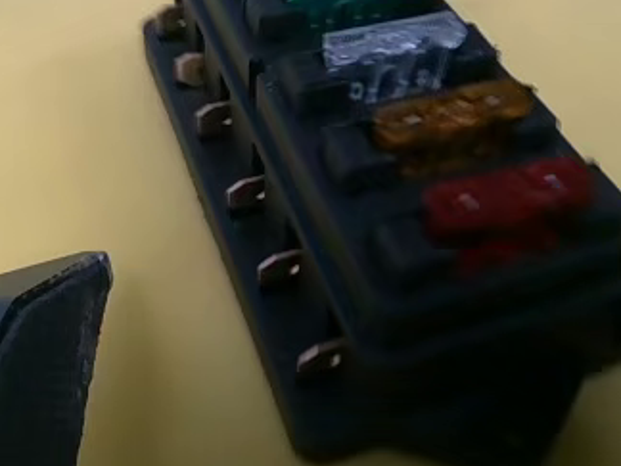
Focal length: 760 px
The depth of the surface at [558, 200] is 9.2 centimetres.
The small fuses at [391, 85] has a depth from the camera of 10.8 centimetres.
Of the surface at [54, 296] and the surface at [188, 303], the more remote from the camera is the surface at [188, 303].
